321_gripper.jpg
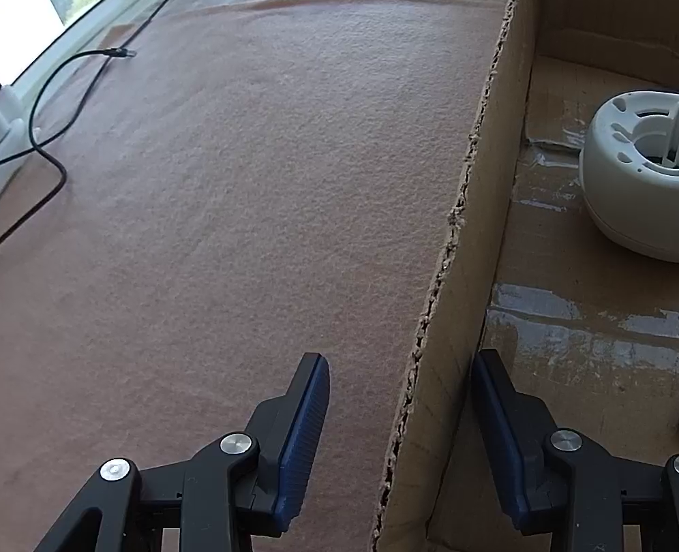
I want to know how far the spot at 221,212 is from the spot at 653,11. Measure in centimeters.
24.4 cm.
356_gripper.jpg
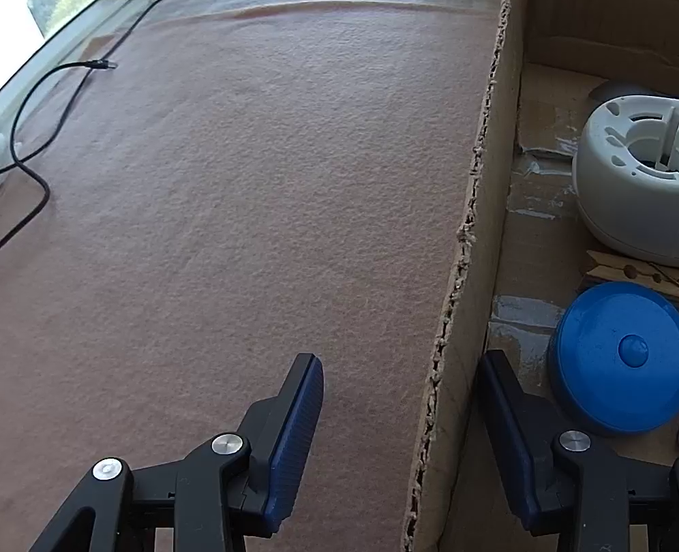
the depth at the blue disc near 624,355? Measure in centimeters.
10.1 cm.
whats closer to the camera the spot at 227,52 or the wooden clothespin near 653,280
The wooden clothespin near 653,280.
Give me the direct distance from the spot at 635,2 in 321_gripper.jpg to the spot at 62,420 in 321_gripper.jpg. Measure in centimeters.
34.4 cm.
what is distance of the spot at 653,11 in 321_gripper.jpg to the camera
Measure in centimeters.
13.9 cm.
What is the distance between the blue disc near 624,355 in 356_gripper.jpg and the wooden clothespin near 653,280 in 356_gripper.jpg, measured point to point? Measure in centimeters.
3.5 cm.
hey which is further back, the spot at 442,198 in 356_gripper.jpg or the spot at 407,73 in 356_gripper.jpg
The spot at 407,73 in 356_gripper.jpg.
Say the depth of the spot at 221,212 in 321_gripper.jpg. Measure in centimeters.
18.5 cm.
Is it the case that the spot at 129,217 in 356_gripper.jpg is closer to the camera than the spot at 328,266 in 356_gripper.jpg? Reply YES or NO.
NO.
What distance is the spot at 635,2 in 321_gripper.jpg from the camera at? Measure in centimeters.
14.1 cm.
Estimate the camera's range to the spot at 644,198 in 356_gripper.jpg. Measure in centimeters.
9.7 cm.
